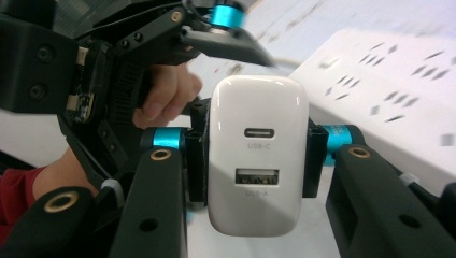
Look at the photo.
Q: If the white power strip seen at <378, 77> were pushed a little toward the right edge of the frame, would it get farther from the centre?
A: Yes.
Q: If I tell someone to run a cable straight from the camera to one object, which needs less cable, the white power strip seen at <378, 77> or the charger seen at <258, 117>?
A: The charger.
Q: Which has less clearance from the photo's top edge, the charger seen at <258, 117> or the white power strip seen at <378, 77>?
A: The white power strip.
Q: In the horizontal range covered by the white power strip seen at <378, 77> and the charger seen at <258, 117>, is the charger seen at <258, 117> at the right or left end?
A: Left.
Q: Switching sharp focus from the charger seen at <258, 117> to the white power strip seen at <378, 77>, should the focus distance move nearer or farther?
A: Farther.
